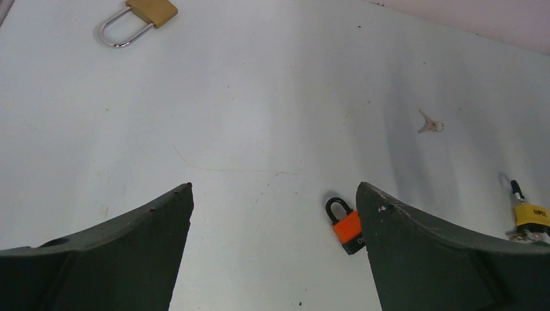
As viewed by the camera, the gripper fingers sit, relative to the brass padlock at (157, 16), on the right.
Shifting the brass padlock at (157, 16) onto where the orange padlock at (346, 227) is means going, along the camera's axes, 10.3 inches right, 11.6 inches down and 1.8 inches back.
